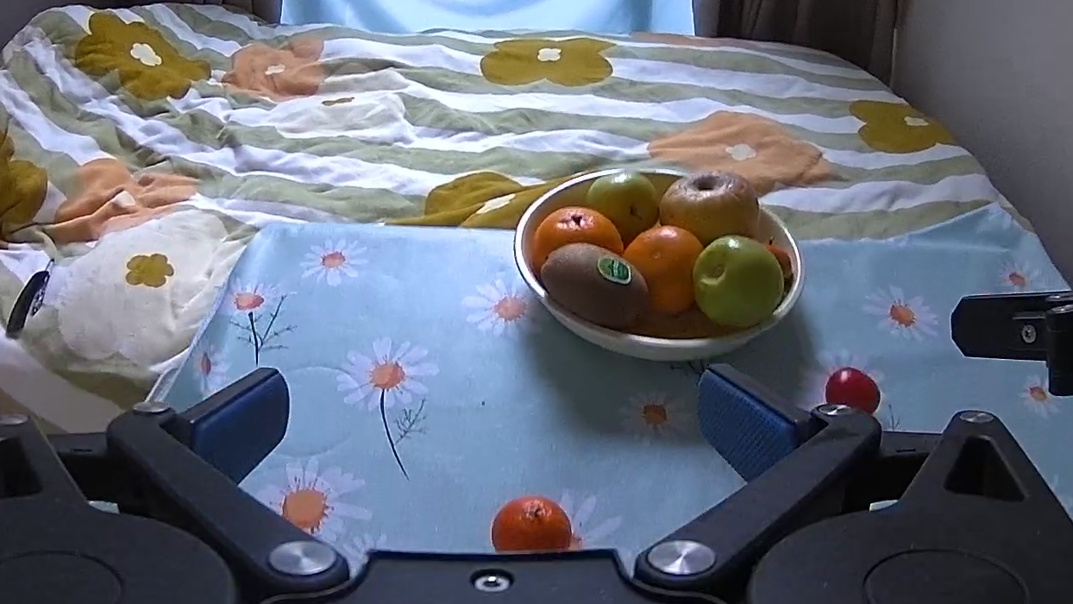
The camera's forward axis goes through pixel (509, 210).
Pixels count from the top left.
- What are the camera-frame x, y, z coordinates of the small green apple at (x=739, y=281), in cm? The axes are x right, y down, z forward.
= (14.1, 3.1, 34.6)
- Identify the kiwi and give its position relative to the camera as x, y, z in cm, using the axes x right, y down, z forward.
= (5.7, 3.1, 36.6)
